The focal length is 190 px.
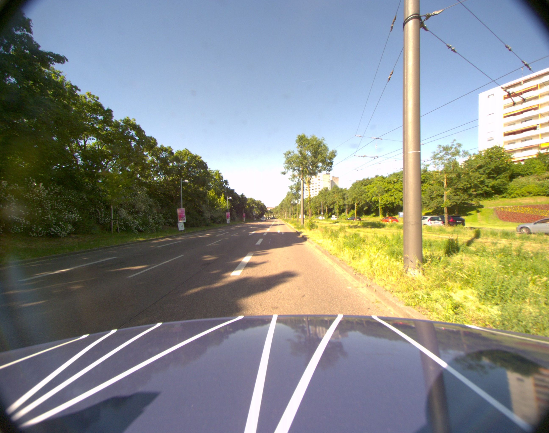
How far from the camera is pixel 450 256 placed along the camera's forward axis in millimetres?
6803

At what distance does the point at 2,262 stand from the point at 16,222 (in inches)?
180

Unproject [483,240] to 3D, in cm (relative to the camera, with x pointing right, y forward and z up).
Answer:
(1231, 1144, -128)

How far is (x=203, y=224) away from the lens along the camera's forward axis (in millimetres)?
32845

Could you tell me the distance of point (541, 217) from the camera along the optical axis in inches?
985

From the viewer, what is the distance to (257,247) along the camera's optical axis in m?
10.7

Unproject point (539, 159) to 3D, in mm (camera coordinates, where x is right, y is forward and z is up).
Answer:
(48725, 35586, 10905)

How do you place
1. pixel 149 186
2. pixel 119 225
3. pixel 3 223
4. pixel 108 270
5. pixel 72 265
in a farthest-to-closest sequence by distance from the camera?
pixel 149 186, pixel 119 225, pixel 3 223, pixel 72 265, pixel 108 270

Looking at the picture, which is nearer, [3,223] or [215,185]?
[3,223]

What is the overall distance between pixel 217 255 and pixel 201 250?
208 cm

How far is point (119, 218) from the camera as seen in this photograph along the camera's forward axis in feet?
55.7

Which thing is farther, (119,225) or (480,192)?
(480,192)

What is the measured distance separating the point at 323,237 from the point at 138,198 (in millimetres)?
20161

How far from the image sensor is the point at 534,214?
1029 inches

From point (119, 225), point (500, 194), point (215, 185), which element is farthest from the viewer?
point (215, 185)

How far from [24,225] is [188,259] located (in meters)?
11.2

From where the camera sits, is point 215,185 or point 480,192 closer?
point 480,192

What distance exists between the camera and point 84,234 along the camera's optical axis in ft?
45.6

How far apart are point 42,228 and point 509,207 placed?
5414cm

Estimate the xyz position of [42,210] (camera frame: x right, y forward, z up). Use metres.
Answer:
(-14.58, 12.08, 0.53)

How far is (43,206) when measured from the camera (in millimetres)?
12245

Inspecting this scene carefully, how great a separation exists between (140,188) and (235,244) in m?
18.4

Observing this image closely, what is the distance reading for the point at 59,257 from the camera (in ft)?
29.9
